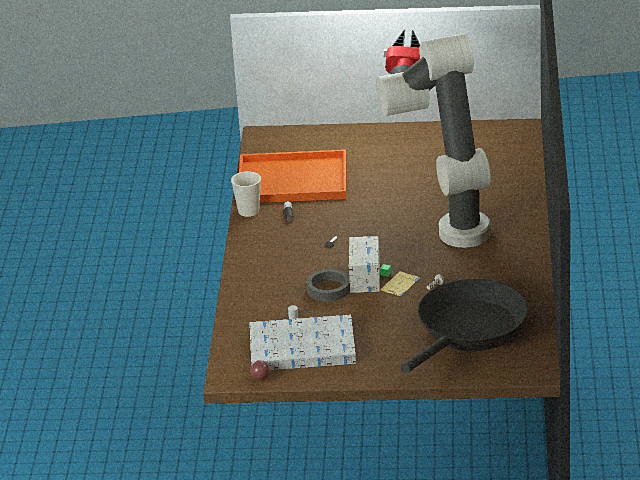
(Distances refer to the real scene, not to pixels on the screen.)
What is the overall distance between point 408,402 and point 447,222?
38.09 inches

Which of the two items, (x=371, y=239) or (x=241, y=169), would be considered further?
(x=241, y=169)

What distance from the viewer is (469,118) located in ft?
17.110

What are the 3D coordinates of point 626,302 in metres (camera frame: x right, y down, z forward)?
(0.867, 0.177, 6.515)

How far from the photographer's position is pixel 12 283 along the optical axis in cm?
678.0

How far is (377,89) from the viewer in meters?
5.259

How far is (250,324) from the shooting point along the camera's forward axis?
16.525ft

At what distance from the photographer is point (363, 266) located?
5.126 meters

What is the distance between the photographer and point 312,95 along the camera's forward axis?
18.981 feet

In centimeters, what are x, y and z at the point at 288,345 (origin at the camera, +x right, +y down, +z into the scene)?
(-6.8, 22.7, 496.0)

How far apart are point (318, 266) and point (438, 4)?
239.8 centimetres

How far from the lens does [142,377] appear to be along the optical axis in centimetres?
633.7

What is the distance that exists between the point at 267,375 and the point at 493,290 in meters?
0.565

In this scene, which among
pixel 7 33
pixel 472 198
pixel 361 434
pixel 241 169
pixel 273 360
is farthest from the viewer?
pixel 7 33

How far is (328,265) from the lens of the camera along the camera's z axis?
5266mm

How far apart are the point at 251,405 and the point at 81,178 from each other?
137.9cm

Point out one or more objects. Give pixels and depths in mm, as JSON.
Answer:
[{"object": "box", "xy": [364, 264], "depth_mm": 5128}, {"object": "card", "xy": [400, 283], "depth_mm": 5184}]

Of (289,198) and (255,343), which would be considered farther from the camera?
(289,198)
